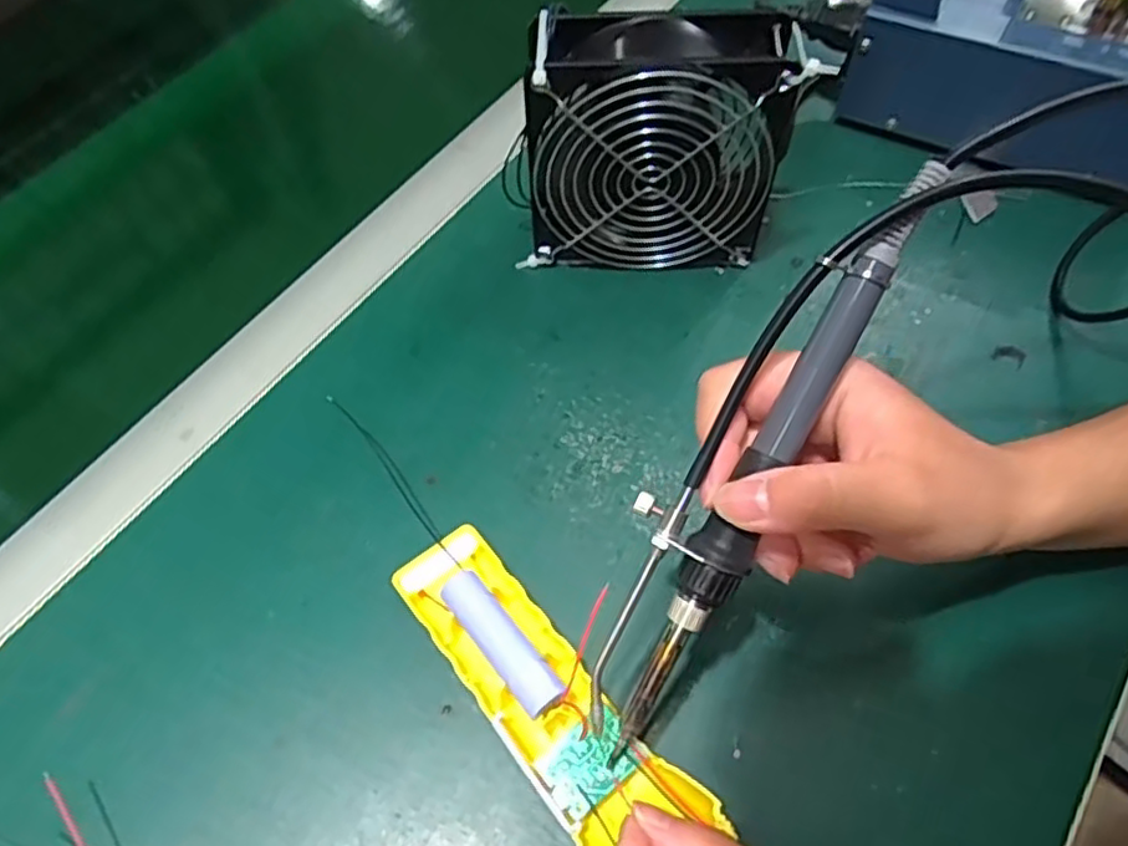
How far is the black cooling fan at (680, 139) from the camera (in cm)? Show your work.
Endpoints: (525, 74), (837, 74)
True size ≈ 16.0 cm
Apparent size = 837 − 525 = 312 px
Focal length ≈ 760 px
Distance from the camera = focal length × true size / apparent size = 760 × 16.0 / 312 = 39.0 cm
